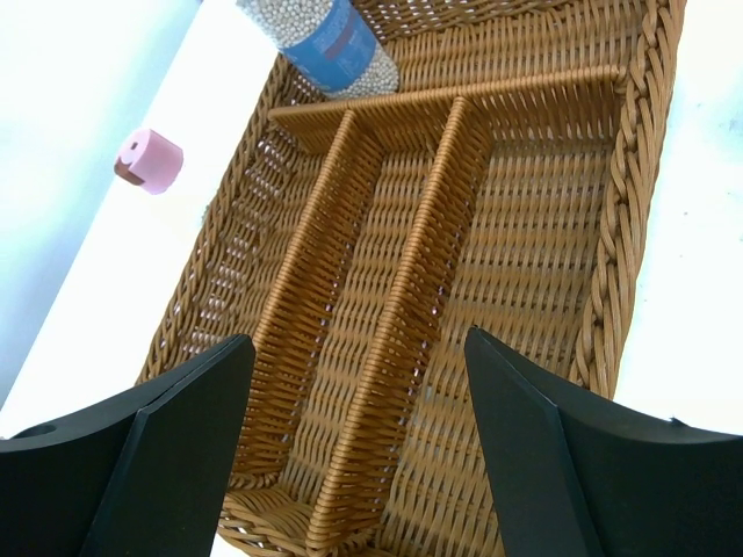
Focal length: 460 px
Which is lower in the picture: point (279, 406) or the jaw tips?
point (279, 406)

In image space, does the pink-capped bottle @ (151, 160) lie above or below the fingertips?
above

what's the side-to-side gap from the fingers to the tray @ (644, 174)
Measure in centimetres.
11.9 cm right

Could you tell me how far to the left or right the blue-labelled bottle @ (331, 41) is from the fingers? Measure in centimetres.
2.2 cm left

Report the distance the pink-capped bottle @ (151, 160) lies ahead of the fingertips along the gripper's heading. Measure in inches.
~8.9 in

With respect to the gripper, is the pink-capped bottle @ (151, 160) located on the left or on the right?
left

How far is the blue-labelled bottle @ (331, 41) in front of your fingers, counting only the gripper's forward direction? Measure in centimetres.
~24.4 cm

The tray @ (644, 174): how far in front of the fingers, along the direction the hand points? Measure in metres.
~0.074 m

